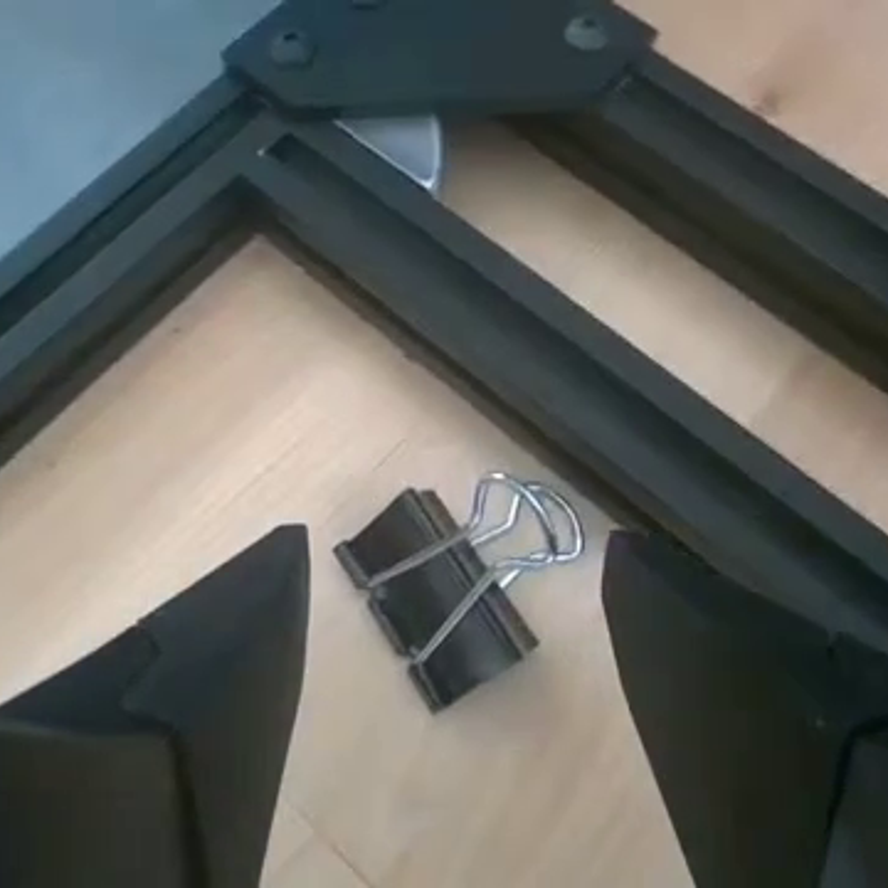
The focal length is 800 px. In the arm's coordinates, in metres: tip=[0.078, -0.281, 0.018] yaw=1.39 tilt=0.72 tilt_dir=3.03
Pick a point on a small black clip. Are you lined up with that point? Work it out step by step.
Small black clip: at (455, 627)
Where the gripper would land if lowered straight down: (467, 602)
Offset right in the picture ≈ -0.002 m
Offset up in the picture ≈ -0.003 m
Picture right, in the arm's axes = (cos(yaw), sin(yaw)) = (cos(1.39), sin(1.39)) = (0.180, 0.984)
Picture up, in the arm's axes = (-sin(yaw), cos(yaw)) = (-0.984, 0.180)
Move = offset right · picture right + offset up · picture up = -0.002 · (0.180, 0.984) + (-0.003) · (-0.984, 0.180) = (0.003, -0.003) m
New position = tip + move = (0.078, -0.281) + (0.003, -0.003) = (0.081, -0.284) m
Length of the move = √(0.003² + (-0.003)²) = 0.004 m
Lined up (within 0.02 m)? 0.004 < 0.02, so yes
